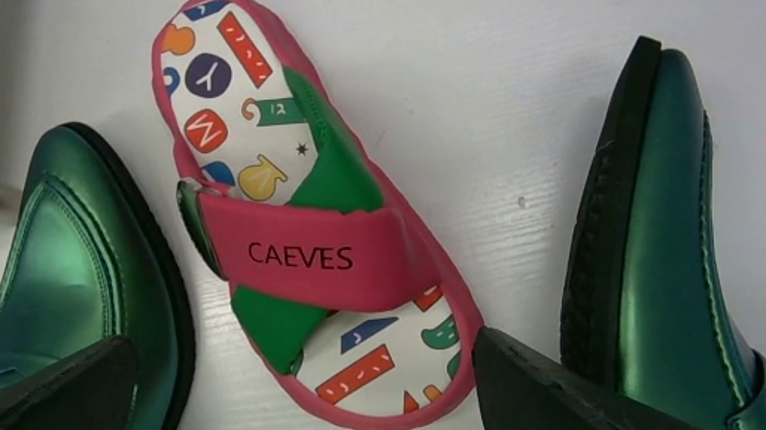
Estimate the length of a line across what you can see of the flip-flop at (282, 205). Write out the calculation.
Real size ~ 24.7 cm
Edges: (160, 32), (434, 420)
Size in pixels = sqrt((434 - 160)**2 + (420 - 32)**2) = 475 px
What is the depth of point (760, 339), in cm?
27.2
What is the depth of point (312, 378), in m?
0.290
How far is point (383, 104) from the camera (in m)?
0.324
